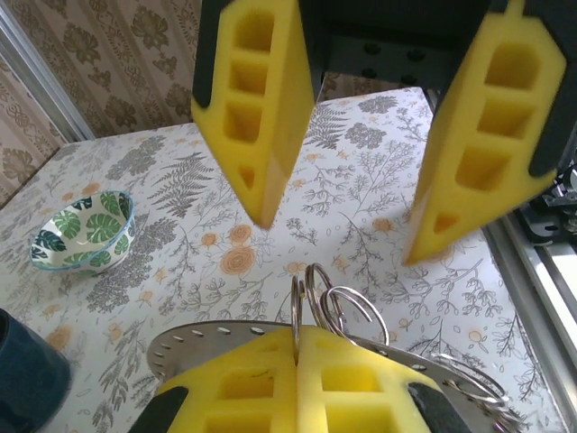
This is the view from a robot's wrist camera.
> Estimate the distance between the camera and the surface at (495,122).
0.086 meters.
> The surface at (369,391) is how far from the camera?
0.071 meters.
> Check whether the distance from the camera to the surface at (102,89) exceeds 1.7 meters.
No.
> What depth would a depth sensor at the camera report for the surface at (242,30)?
0.094 meters.
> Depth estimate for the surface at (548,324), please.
0.273 meters.
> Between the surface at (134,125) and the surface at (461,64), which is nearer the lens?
The surface at (461,64).
